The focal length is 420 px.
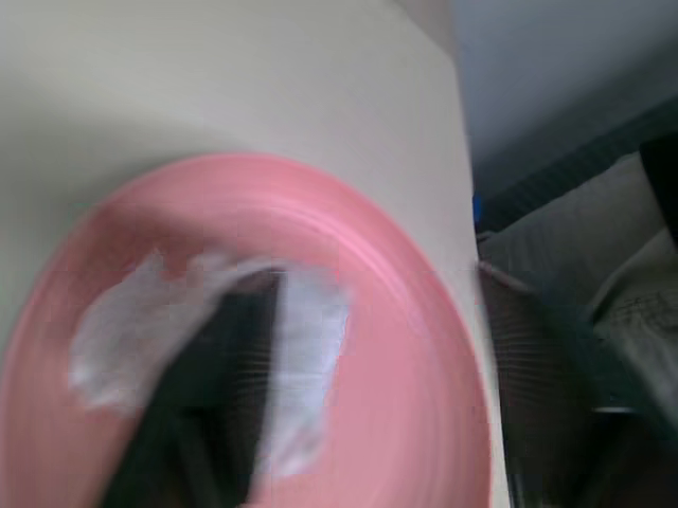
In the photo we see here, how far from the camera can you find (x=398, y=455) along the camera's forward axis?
192 millimetres

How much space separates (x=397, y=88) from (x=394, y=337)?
23.4 cm

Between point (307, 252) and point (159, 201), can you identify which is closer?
point (159, 201)

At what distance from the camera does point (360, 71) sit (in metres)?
0.33

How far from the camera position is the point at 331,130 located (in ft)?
0.90

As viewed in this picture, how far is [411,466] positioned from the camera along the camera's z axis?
0.19 metres

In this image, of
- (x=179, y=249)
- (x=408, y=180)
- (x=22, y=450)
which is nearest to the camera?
(x=22, y=450)

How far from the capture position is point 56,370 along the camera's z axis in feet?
0.38

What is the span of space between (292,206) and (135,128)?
7.9cm

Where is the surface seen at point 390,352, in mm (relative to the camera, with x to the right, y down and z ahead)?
(29, 51, 214)

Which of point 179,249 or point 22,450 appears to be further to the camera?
point 179,249

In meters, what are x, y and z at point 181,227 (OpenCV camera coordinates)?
(-0.059, -0.010, 0.161)

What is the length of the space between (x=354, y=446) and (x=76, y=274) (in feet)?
0.42

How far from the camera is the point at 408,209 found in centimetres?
29.2

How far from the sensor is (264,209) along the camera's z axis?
19.5cm

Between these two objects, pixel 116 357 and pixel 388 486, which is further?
pixel 388 486

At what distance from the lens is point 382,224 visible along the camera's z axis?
24.6 cm

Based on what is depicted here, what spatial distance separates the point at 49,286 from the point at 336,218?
135 mm

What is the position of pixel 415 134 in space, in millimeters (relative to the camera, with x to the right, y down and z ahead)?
(68, -98, 346)

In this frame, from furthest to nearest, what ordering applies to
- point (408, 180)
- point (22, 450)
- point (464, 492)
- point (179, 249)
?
1. point (408, 180)
2. point (464, 492)
3. point (179, 249)
4. point (22, 450)

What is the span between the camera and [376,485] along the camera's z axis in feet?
0.59

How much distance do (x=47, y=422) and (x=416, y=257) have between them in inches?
7.65

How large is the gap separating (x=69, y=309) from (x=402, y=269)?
0.542 ft
